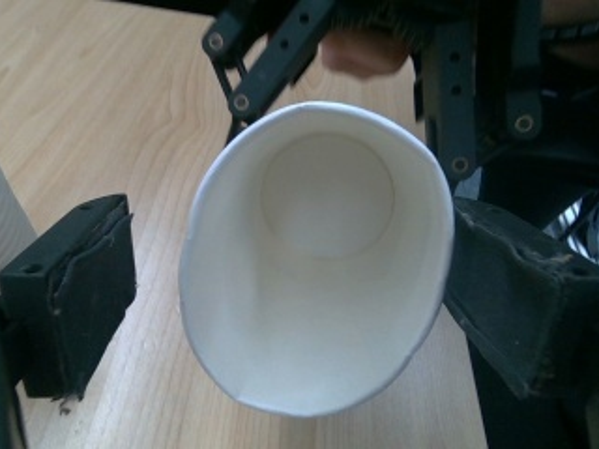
As seen in the photo, which lies farther from the camera: the surface at (234,225) or the surface at (204,111)? Tell me briefly.
Looks like the surface at (204,111).
As seen in the photo, which lies farther from the camera: the surface at (315,70) or the surface at (234,289)? Tell me briefly.
Looks like the surface at (315,70).
As seen in the photo, which lies farther from the camera: the surface at (403,388) or the surface at (29,60)? Tell me briefly.
Looks like the surface at (29,60).
What's the camera depth reading for the surface at (234,412)? Tell me briefly.
Roughly 0.204 m from the viewpoint.
how far is the surface at (204,111) from the surface at (234,412) in real life
Tell me briefly.
About 0.246 m apart.
